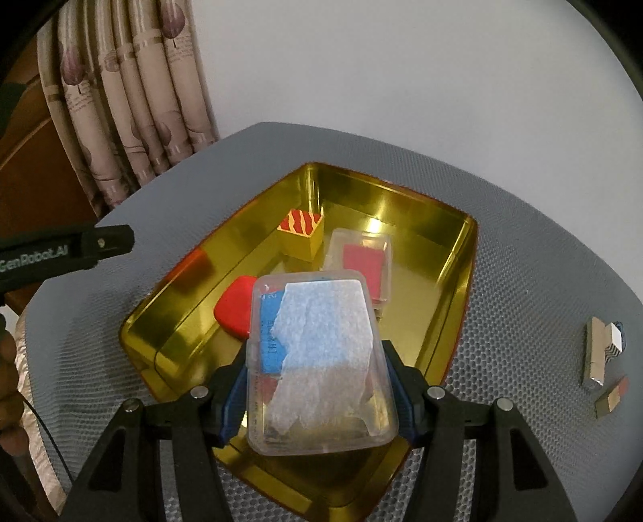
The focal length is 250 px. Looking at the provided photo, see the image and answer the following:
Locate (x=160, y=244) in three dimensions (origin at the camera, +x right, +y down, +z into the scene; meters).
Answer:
(-0.219, -0.040, 0.289)

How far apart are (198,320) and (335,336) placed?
157mm

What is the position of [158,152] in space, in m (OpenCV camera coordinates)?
(-0.480, -0.366, 0.552)

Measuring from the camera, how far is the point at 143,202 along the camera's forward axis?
364 mm

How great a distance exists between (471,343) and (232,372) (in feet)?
0.699

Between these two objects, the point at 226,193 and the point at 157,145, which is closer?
the point at 226,193

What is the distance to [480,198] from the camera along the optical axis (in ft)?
1.068

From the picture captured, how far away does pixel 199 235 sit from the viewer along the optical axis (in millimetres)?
293

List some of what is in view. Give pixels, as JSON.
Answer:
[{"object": "smaller silver bar", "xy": [611, 398]}, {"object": "red insert", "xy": [364, 261]}, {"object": "red soft-cornered block", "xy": [233, 309]}, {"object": "clear plastic case", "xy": [322, 353]}, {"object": "gold tin", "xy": [462, 257]}]

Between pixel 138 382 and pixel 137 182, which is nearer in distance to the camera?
pixel 138 382

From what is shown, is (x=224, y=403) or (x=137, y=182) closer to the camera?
(x=224, y=403)

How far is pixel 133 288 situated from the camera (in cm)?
24.5

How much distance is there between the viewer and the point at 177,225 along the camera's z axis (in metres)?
0.310

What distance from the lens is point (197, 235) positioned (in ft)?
0.961

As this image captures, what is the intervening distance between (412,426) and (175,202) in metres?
0.430

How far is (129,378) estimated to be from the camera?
0.578ft

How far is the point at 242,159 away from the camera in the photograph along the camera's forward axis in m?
0.414

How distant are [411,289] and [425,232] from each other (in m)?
0.079
